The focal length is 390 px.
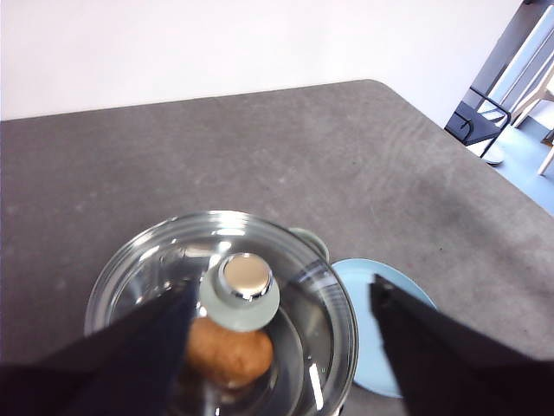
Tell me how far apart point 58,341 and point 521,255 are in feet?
2.56

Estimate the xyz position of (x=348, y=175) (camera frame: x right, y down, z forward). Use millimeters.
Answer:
(133, -68, 802)

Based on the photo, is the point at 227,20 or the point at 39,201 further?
the point at 227,20

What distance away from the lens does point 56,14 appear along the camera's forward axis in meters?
0.59

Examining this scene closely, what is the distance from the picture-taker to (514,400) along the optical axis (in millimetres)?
65

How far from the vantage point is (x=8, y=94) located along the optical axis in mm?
631

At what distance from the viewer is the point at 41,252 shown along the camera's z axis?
50.4 cm

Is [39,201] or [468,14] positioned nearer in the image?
[39,201]

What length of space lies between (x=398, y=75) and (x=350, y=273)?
2.833ft

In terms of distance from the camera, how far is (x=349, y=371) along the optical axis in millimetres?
351

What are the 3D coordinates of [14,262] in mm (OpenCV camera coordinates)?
(-332, 66, 486)

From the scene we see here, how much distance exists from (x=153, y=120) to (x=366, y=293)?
508 mm

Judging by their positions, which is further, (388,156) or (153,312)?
(388,156)

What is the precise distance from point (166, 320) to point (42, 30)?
0.66 metres

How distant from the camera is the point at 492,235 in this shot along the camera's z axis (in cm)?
78.0

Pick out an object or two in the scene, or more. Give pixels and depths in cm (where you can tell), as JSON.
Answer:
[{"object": "chair", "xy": [485, 126]}, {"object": "orange-brown potato", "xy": [229, 351], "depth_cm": 37.3}]

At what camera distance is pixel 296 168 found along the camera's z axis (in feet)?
2.53

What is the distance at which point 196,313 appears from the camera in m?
0.38
